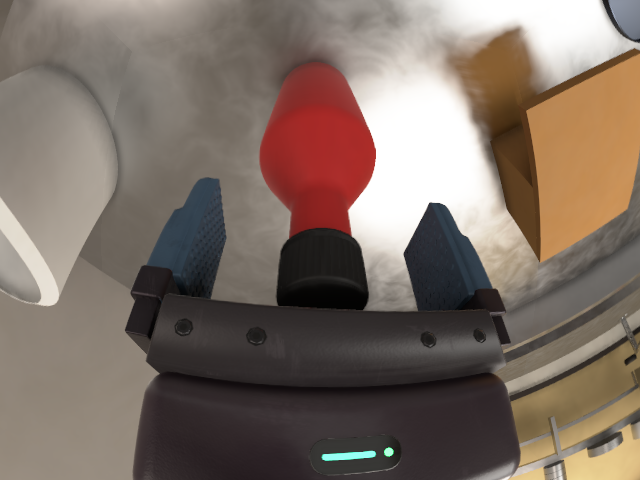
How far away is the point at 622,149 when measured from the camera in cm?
16.2

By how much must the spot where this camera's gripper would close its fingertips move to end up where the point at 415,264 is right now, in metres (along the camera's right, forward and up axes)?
(0.046, 0.001, -0.022)

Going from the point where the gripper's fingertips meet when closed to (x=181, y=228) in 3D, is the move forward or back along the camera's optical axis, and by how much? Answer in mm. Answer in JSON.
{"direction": "back", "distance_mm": 44}

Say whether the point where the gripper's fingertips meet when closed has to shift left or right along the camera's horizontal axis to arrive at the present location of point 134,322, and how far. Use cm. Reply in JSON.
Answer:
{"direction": "left", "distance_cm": 5.3}

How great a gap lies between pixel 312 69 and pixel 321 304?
0.199m

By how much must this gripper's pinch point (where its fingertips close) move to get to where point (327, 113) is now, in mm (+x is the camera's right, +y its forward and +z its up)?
(2, 0, 55)

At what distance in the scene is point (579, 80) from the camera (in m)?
0.130

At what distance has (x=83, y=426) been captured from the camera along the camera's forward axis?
34.6 cm

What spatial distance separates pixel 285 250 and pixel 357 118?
0.088m

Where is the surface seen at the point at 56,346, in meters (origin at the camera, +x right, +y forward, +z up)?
(-0.580, 0.384, -0.234)

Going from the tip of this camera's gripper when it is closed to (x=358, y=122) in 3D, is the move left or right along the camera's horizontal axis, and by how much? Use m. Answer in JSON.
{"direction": "right", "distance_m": 0.019}

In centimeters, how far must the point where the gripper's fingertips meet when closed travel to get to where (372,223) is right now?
27.4

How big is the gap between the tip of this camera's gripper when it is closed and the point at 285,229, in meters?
0.273

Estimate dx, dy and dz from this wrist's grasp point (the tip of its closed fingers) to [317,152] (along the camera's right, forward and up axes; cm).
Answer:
(-0.3, -0.7, 3.1)

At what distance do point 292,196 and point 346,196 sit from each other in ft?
0.081

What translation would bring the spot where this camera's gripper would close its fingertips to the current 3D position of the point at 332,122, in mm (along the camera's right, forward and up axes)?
(5, -1, 49)

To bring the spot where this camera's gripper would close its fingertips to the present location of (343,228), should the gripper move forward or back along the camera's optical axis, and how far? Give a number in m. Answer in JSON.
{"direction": "back", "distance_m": 0.026}

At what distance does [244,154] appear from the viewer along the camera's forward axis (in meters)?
0.309

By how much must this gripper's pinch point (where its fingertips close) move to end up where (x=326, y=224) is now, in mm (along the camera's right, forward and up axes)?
(1, -29, -4)

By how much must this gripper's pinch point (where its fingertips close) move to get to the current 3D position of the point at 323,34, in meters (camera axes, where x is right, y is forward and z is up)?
(0.002, 0.083, 0.185)
